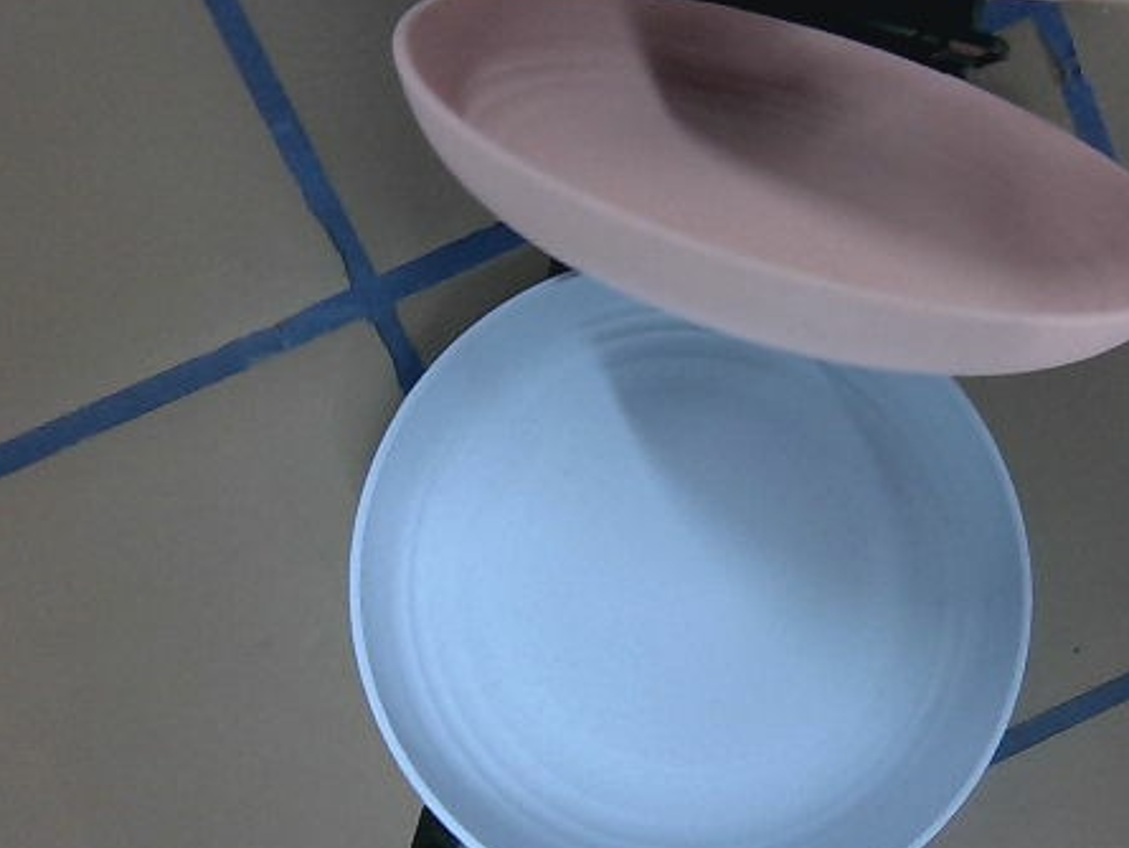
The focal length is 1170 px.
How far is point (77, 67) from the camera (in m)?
0.354
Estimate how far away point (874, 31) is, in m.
0.367
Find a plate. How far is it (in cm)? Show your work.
Pixel: (691, 587)
Edge pixels: (357, 532), (1009, 717)
Apparent size = sqrt((1009 - 357)**2 + (717 - 532)**2) = 678 px
True size ~ 20.8 cm
Depth = focal length * true size / apparent size = 1170 * 20.8 / 678 = 35.9 cm
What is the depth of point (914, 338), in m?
0.203
